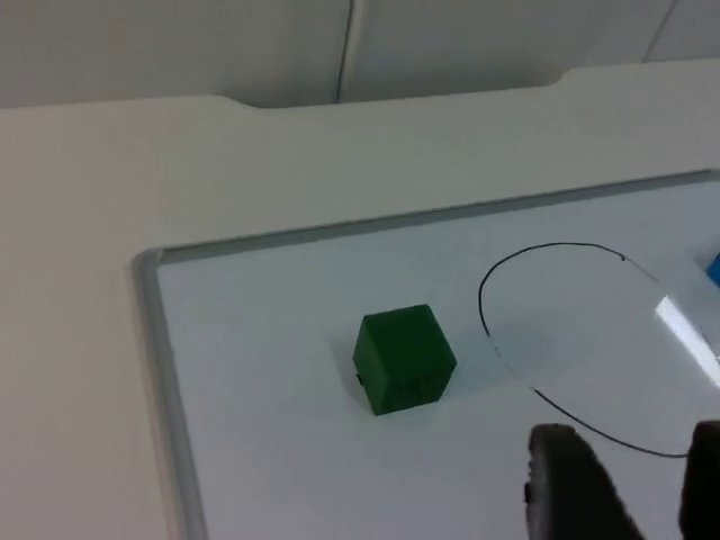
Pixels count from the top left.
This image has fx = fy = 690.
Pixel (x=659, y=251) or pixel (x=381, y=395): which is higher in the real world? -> Pixel (x=381, y=395)
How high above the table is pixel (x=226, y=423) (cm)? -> Approx. 0.0 centimetres
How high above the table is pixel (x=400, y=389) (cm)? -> Approx. 3.9 centimetres
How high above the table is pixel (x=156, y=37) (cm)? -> Approx. 5.5 centimetres
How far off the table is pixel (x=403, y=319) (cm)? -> Approx. 5.8 centimetres
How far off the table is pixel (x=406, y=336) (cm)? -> Approx. 5.8 centimetres
